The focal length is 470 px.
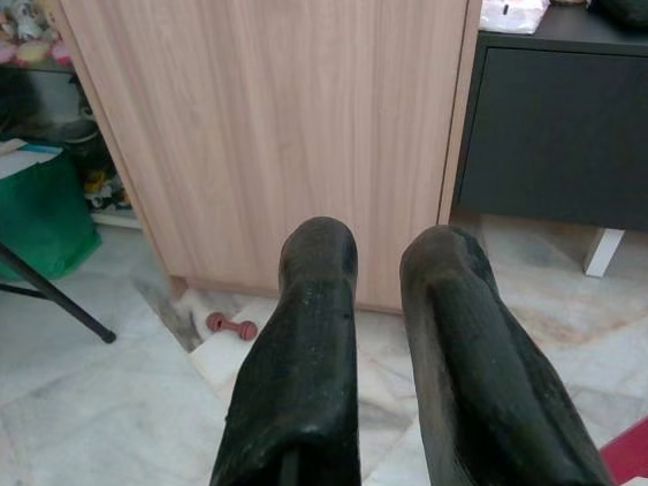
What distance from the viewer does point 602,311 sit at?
1025 mm

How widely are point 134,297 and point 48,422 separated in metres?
0.307

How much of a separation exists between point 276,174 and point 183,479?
541 mm

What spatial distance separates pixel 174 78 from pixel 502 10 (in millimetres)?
504

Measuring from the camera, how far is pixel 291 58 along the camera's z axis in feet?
2.051

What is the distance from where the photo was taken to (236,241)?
0.910m

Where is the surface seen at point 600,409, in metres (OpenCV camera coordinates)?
(0.523, 0.315, 0.860)

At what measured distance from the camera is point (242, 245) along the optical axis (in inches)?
36.00

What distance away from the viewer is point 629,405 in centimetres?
86.1

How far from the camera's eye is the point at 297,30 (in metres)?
0.597

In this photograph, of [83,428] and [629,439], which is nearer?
[629,439]

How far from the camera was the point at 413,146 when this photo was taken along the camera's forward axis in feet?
2.220

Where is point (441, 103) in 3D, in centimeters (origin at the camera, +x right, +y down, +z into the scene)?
(15.9, -18.9, 61.9)

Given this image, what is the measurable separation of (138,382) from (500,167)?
2.684 feet

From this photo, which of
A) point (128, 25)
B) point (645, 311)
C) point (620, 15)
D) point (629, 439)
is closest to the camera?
point (629, 439)

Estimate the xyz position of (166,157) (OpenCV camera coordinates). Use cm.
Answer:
(-26.8, -14.7, 80.4)

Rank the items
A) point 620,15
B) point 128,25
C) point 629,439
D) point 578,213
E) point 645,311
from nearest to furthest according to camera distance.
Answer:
1. point 629,439
2. point 128,25
3. point 620,15
4. point 578,213
5. point 645,311

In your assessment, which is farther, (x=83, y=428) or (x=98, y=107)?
(x=83, y=428)

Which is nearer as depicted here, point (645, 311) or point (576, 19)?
point (576, 19)

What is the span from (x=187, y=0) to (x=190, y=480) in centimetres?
74.8

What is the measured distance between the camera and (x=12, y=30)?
1098 mm

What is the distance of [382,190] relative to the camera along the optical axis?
74.5 cm

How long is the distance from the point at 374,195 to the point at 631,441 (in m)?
0.474
